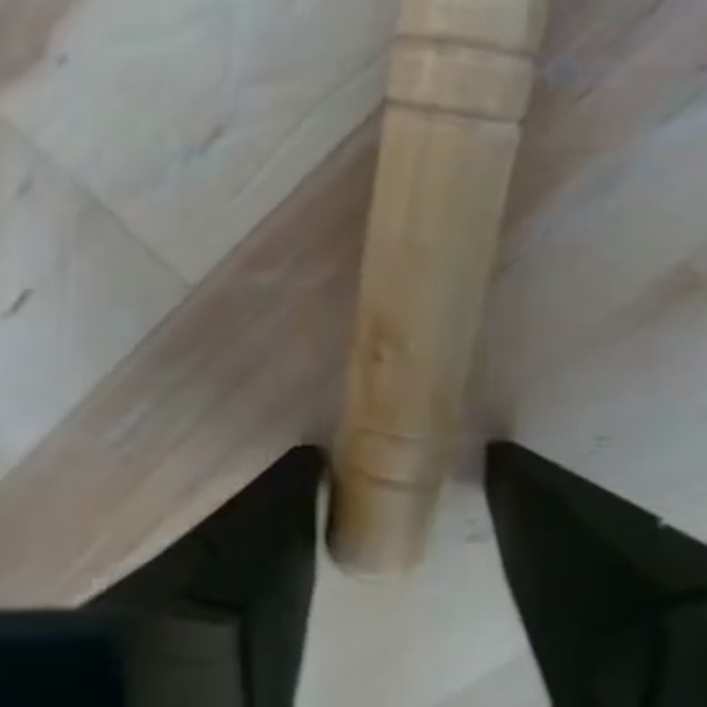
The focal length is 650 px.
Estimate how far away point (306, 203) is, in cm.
8.5
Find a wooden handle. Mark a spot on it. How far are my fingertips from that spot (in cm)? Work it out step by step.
Where the fingertips would meet: pixel (398, 466), depth: about 11.0 cm
Wooden handle: pixel (464, 47), depth: about 6.5 cm
Forward = object depth - fingertip depth = 6.5 - 11.0 = -4.5 cm
Right of the fingertips: about 0.3 cm
Down from the fingertips: about -5.0 cm
Straight-line distance = sqrt(forward^2 + right^2 + down^2) = sqrt((-4.5)^2 + 0.3^2 + (-5.0)^2) = 6.7 cm
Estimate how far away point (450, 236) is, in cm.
7.2
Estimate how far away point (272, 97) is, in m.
0.08
